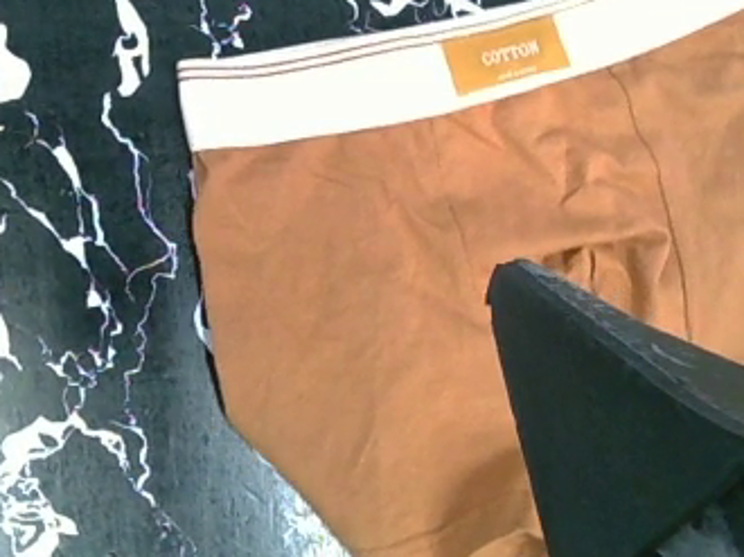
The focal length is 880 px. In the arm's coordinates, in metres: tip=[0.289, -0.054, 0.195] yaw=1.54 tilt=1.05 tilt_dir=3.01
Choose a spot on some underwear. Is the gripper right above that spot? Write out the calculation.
Underwear: pixel (706, 138)
Where the gripper would land: (164, 302)
Offset right in the image ≈ 0.226 m
Offset up in the image ≈ 0.070 m
Image right, in the arm's axes = (cos(yaw), sin(yaw)) = (cos(1.54), sin(1.54)) = (0.031, 1.000)
Image up, in the arm's axes = (-sin(yaw), cos(yaw)) = (-1.000, 0.031)
Move = offset right · image right + offset up · image up = 0.226 · (0.031, 1.000) + 0.070 · (-1.000, 0.031) = (-0.063, 0.228) m
Target = tip + move = (0.289, -0.054) + (-0.063, 0.228) = (0.226, 0.174) m
Length of the move = √((-0.063)² + 0.228²) = 0.237 m
Lined up (within 0.02 m)? 0.237 ≥ 0.02, so no
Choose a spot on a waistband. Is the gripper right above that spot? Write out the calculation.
Waistband: pixel (429, 71)
Where the gripper would land: (164, 302)
Offset right in the image ≈ 0.105 m
Offset up in the image ≈ 0.094 m
Image right, in the arm's axes = (cos(yaw), sin(yaw)) = (cos(1.54), sin(1.54)) = (0.031, 1.000)
Image up, in the arm's axes = (-sin(yaw), cos(yaw)) = (-1.000, 0.031)
Move = offset right · image right + offset up · image up = 0.105 · (0.031, 1.000) + 0.094 · (-1.000, 0.031) = (-0.091, 0.108) m
Target = tip + move = (0.289, -0.054) + (-0.091, 0.108) = (0.198, 0.054) m
Length of the move = √((-0.091)² + 0.108²) = 0.141 m
Lined up (within 0.02 m)? 0.141 ≥ 0.02, so no
